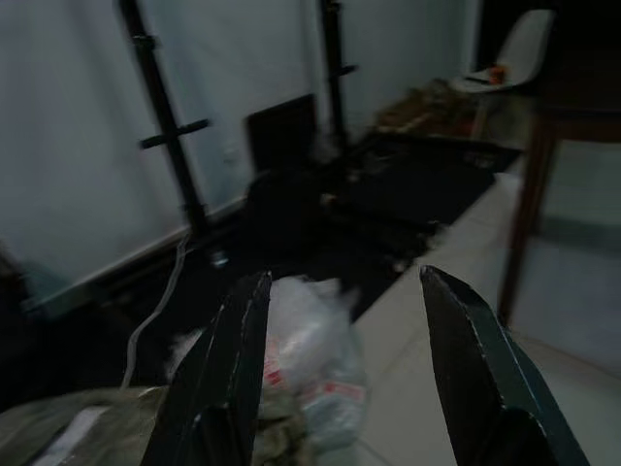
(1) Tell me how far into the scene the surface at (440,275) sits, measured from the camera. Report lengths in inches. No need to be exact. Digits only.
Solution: 4
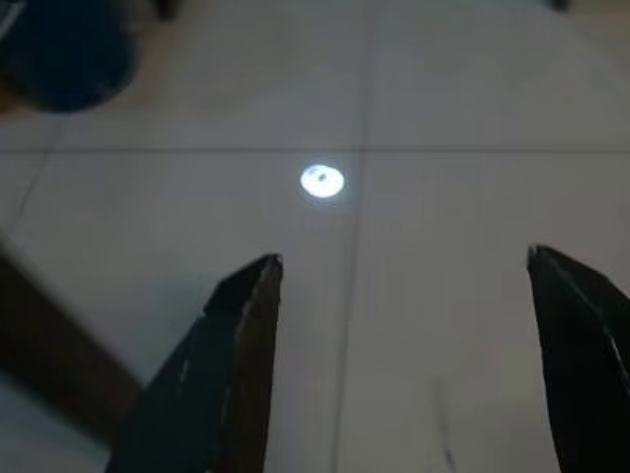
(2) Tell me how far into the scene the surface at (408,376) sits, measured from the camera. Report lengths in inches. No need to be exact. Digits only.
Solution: 33
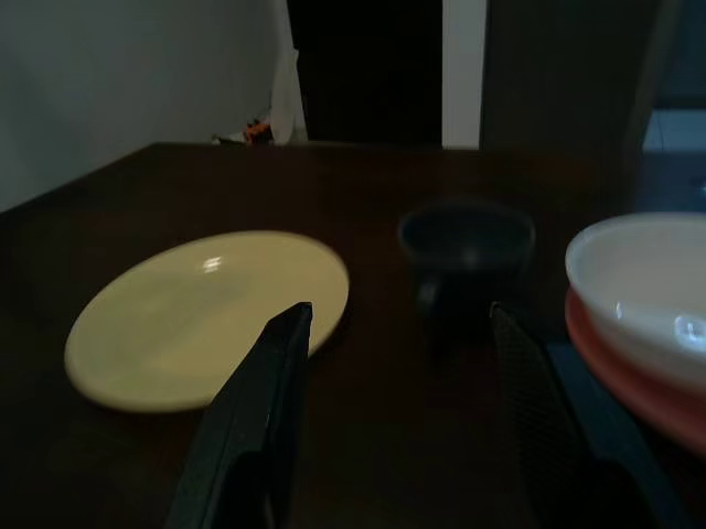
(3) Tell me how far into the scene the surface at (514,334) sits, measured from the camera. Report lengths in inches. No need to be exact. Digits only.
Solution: 4
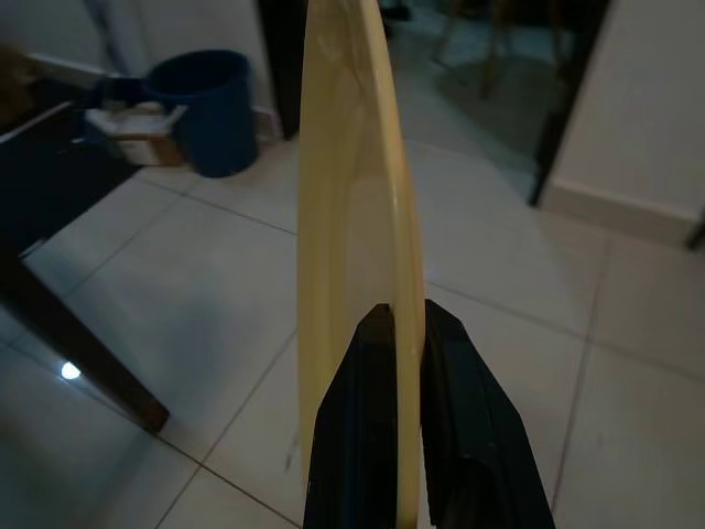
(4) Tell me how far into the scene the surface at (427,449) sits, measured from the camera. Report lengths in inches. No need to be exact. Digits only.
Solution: 3
